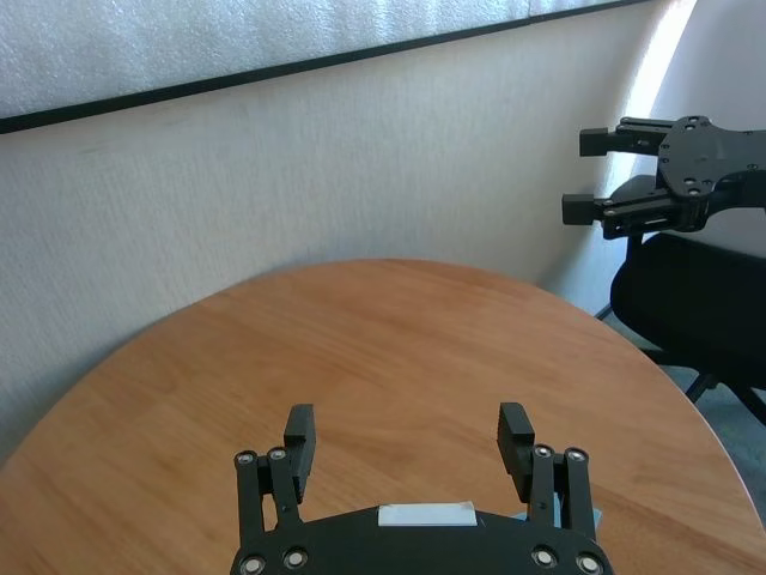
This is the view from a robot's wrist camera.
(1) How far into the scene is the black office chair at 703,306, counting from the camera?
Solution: Approximately 39.9 in.
